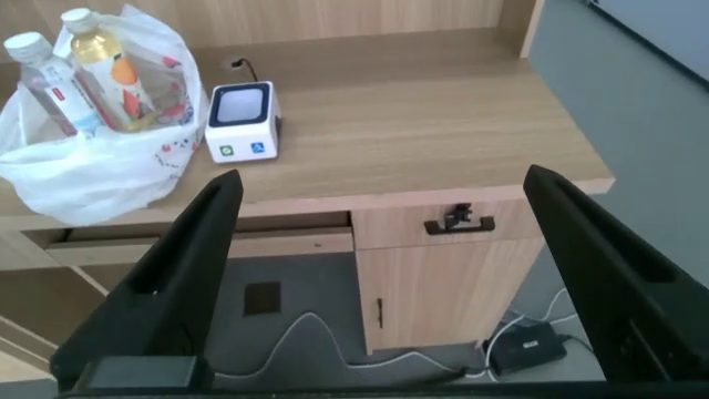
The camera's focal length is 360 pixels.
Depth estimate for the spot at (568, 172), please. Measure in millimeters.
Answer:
481 mm
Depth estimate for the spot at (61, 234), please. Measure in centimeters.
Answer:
52.3 cm
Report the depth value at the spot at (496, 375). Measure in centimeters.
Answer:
101.5 cm
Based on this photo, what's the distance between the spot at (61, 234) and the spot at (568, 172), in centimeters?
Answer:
72.1 cm
